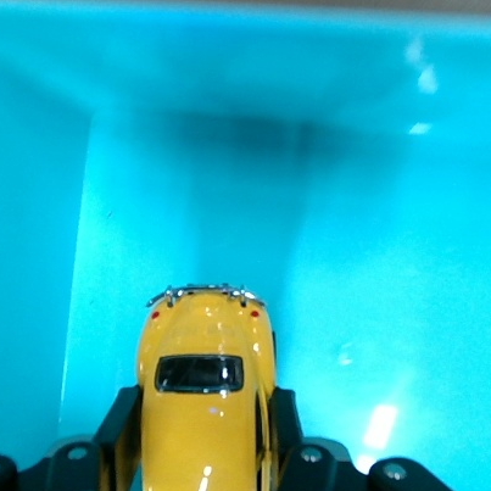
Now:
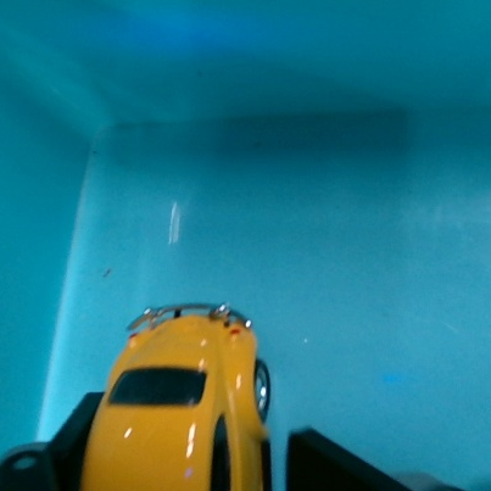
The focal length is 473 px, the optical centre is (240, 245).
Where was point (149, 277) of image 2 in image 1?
[128, 229]
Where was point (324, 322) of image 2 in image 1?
[245, 265]
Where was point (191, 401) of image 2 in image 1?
moved
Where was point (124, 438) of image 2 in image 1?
moved
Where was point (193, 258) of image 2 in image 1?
[159, 218]
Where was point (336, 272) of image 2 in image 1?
[255, 234]
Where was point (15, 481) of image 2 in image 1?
on the gripper
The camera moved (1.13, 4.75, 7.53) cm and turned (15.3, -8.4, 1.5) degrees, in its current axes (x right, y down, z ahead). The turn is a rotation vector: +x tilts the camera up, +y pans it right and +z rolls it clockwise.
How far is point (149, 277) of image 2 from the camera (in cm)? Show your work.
Match in image 1: (128, 229)
Lens distortion: small
With the camera's turn undone = (128, 229) rotated by (-15.3, 8.4, -1.5) degrees = (199, 359)
Disparity in y = 359 - 277 = 82 px
Pixels from centre = 359 - 245 = 114 px
Depth = (focal length · move down - pixels from centre · move ahead) / disparity = (473 · 4.75 - 114 · 7.53) / 82 = (2246.75 - 858.42) / 82 = 1388.33 / 82 = 16.9 cm
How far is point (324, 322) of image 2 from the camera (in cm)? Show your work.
Match in image 1: (245, 265)
Lens distortion: small
With the camera's turn undone = (245, 265) rotated by (-15.3, 8.4, -1.5) degrees = (320, 396)
Disparity in y = 396 - 322 = 74 px
Pixels from centre = 396 - 245 = 151 px
Depth = (focal length · move down - pixels from centre · move ahead) / disparity = (473 · 4.75 - 151 · 7.53) / 74 = (2246.75 - 1137.03) / 74 = 1109.72 / 74 = 15.0 cm
